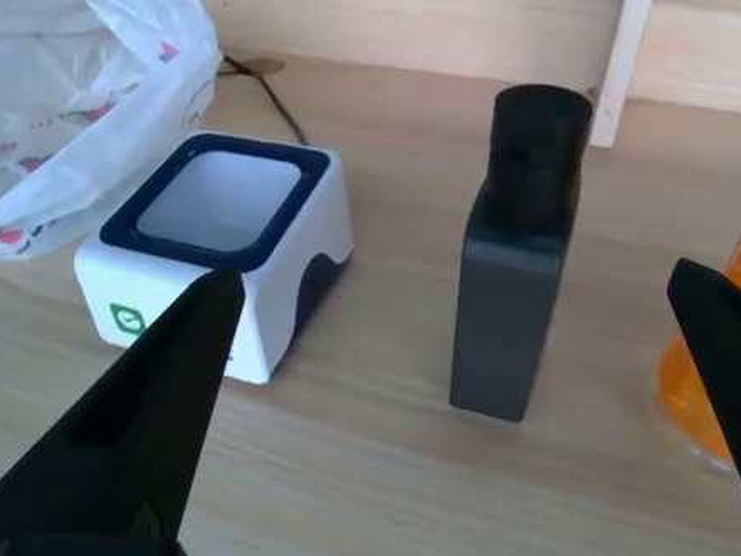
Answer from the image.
Where would the black bottle be in the camera's coordinate system (x right, y up, z backward)? Give x, y, z in millimeters.
(33, 27, -179)
